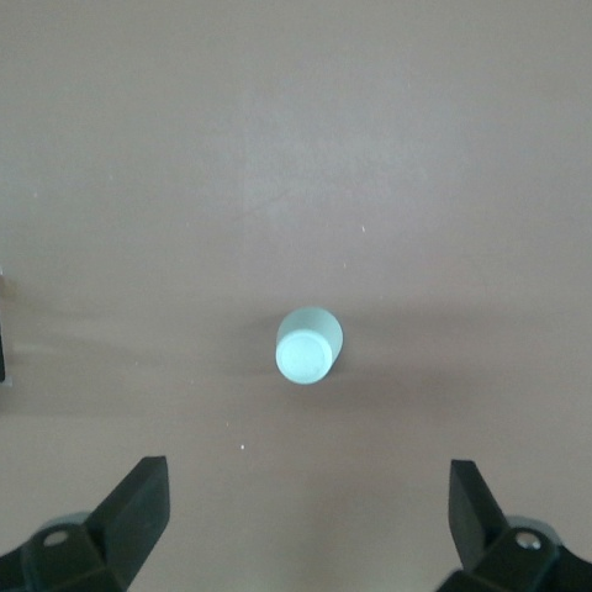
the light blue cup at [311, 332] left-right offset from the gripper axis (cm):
2 left
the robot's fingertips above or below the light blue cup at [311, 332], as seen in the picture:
below
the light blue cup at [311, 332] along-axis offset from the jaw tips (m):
0.31
